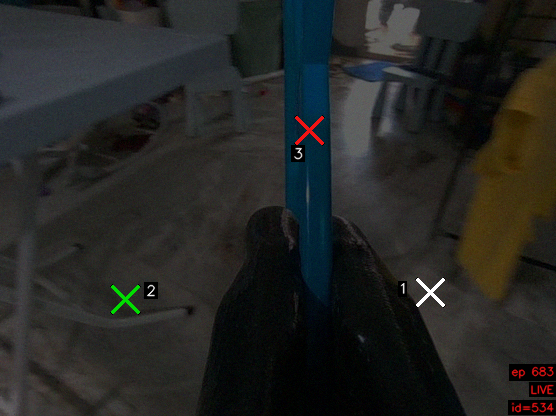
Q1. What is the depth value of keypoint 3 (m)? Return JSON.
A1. {"answer_m": 0.075}

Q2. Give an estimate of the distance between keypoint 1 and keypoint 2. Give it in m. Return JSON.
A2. {"answer_m": 0.865}

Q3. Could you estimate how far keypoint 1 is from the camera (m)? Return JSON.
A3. {"answer_m": 1.037}

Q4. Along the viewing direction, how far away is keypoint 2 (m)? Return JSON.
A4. {"answer_m": 0.972}

